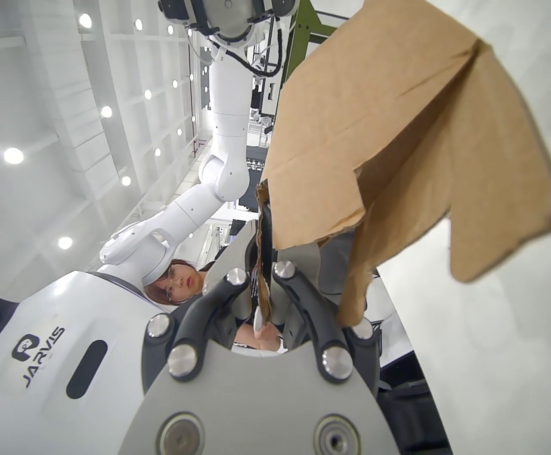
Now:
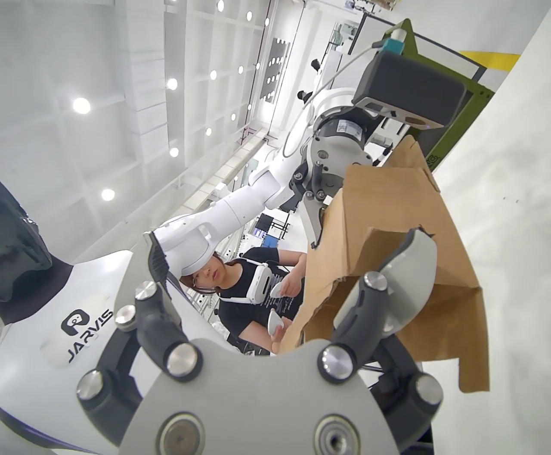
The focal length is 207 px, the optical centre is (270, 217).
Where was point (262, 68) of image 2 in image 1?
[197, 78]
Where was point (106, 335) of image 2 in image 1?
[61, 352]
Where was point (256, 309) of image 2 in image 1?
hidden
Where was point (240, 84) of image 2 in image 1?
[178, 98]
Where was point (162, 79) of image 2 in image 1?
[94, 110]
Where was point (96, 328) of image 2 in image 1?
[48, 347]
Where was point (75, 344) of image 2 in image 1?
[30, 368]
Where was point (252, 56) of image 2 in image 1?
[183, 68]
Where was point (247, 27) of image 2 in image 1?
[171, 41]
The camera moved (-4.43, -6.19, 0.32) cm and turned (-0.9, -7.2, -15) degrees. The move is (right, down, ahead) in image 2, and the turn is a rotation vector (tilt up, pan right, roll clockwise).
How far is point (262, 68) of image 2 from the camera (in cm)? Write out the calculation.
In image 1: (197, 78)
Lens distortion: small
Corrected for the turn = (197, 78) rotated by (0.9, 7.2, 15) degrees = (262, 66)
Shift in y = 66 - 68 = -2 px, too small to triangulate
Depth ≈ 600.4 cm
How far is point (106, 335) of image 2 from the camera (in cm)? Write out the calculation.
In image 1: (61, 352)
Lens distortion: too large to triangulate
Depth ≈ 25.6 cm
